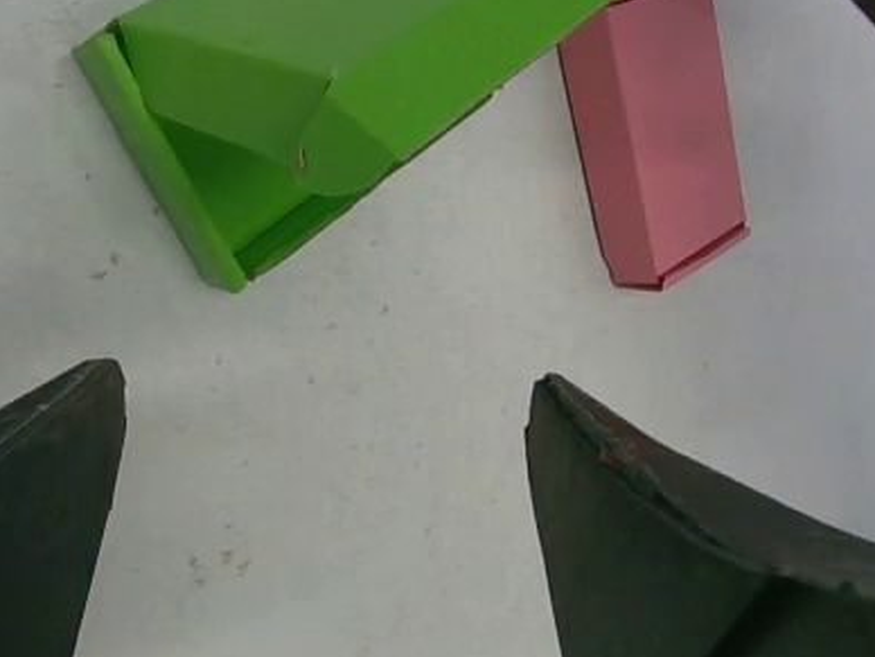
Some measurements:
<question>Which way should I slide the crop box to centre the smooth pink box at (643,62), right or left?</question>
<answer>right</answer>
<question>If a marble started at the green paper box at (274,84) and rolled straight toward the left edge of the photo, would it cross the photo's centre line?</question>
<answer>no</answer>
